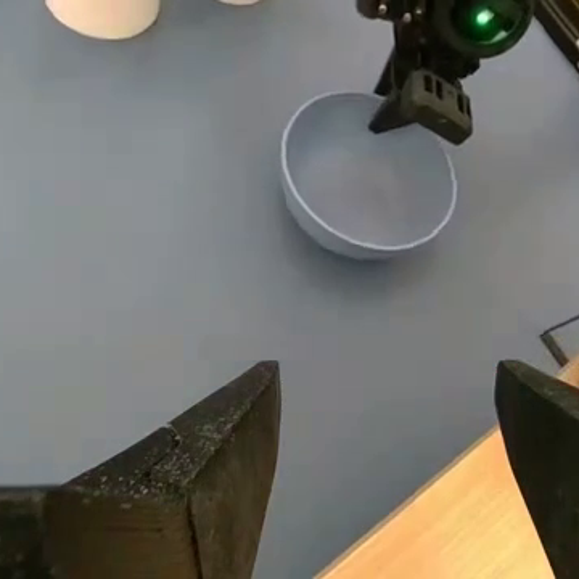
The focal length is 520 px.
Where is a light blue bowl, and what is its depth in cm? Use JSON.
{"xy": [370, 192], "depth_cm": 50.1}
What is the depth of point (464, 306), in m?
0.493
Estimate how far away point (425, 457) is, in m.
0.430
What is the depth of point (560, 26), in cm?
67.3
